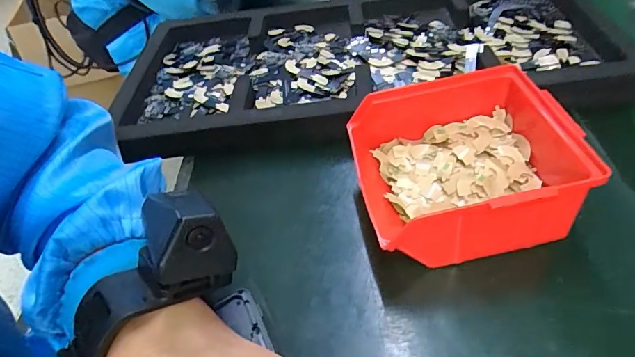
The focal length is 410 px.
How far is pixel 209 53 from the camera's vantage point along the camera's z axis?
0.472 metres

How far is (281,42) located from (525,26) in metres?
0.260

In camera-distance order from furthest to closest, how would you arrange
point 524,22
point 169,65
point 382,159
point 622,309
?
point 169,65, point 524,22, point 382,159, point 622,309

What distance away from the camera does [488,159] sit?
0.290 m

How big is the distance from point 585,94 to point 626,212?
0.359ft

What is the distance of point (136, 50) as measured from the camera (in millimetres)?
717

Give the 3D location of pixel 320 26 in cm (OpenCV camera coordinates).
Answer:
(0.5, -17.9, 47.5)

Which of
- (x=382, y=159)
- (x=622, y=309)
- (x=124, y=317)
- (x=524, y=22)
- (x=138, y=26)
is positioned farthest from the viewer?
(x=138, y=26)

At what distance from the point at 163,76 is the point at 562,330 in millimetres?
422

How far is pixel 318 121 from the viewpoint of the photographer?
0.347 meters

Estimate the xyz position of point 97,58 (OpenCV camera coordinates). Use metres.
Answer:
(-0.407, -0.223, 0.779)

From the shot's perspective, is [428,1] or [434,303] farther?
[428,1]

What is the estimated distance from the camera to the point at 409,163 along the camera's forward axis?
0.306 metres

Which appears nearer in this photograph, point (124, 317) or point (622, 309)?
point (124, 317)

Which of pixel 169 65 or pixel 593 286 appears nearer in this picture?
pixel 593 286

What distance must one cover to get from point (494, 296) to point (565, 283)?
46 mm

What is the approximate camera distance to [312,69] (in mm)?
413

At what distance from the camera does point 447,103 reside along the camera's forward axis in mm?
303

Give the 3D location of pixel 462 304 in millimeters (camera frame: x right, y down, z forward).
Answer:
(90, 78, 250)

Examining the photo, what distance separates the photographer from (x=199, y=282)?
0.200m

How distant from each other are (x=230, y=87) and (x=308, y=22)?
135 mm

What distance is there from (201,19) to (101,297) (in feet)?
1.325

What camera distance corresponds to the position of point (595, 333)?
227 mm
